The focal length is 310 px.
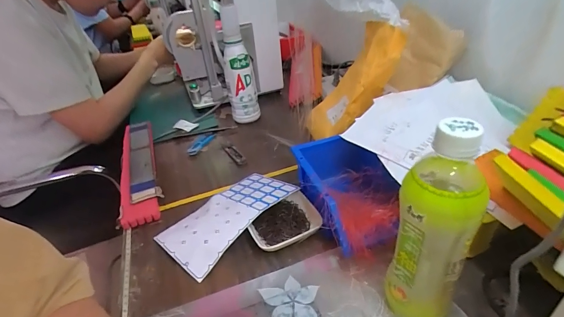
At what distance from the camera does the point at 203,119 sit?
2.562ft

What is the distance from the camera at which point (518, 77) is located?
46.2 centimetres

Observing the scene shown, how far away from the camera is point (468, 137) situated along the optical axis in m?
0.21

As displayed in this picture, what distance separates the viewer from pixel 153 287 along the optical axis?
39.4cm

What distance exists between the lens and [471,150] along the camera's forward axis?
21.8cm

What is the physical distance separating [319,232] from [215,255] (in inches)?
5.51

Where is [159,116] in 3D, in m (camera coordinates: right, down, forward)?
(-0.321, -0.111, 0.817)

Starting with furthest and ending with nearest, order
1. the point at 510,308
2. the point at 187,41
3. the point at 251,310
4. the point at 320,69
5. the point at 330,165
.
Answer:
the point at 187,41, the point at 320,69, the point at 330,165, the point at 251,310, the point at 510,308

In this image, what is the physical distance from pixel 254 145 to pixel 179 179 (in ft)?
0.56

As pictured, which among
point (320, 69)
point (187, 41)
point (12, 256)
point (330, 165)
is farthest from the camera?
point (187, 41)

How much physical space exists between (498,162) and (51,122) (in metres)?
0.88

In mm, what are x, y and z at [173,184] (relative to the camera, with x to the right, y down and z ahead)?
(-225, 53, 647)

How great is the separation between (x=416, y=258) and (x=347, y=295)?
120mm

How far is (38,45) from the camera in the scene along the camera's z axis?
1.952ft

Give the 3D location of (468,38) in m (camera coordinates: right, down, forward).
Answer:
(0.303, -0.196, 0.508)

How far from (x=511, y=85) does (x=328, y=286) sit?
1.329ft

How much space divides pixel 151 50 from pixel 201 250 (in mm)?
669

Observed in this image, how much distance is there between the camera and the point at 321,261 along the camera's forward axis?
393mm

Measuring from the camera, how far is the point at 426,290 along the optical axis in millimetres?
290

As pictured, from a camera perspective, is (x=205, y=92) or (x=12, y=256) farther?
(x=205, y=92)

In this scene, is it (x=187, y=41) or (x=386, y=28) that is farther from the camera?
(x=187, y=41)

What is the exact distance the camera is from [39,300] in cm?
28.0

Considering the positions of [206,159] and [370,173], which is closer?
[370,173]
